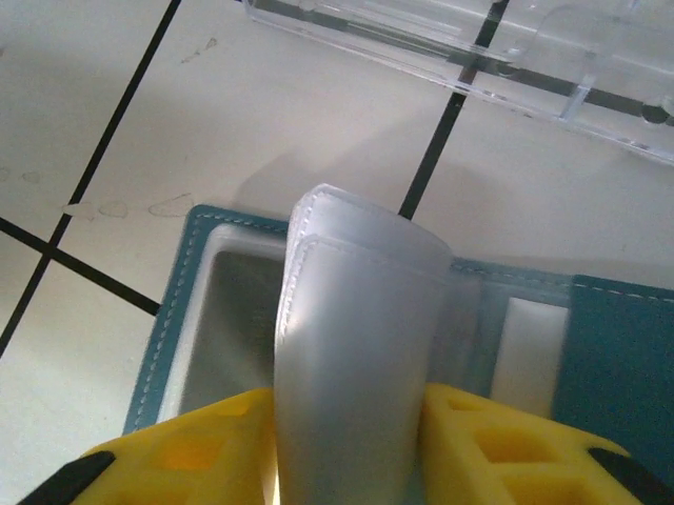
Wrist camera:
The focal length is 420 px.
Tell me the distance from the camera to the card holder at <620, 358>. (in cm)
9.4
Tell me the distance from the camera to pixel <440, 209>. (in cm)
10.9
Tell me the distance from the camera to pixel <420, 391>. (in cm)
8.9
Tell me the distance from the camera to pixel <508, 25>. (in cm)
11.2
Tell me the distance from the camera to pixel <73, 217>. (in cm)
13.2
Tell me the distance from the camera to pixel <568, 286>. (in cm)
9.9
Tell me the distance from the viewpoint to pixel <413, 22>. (in cm)
11.8
what depth is pixel <331, 458> at
(in cm)
8.1
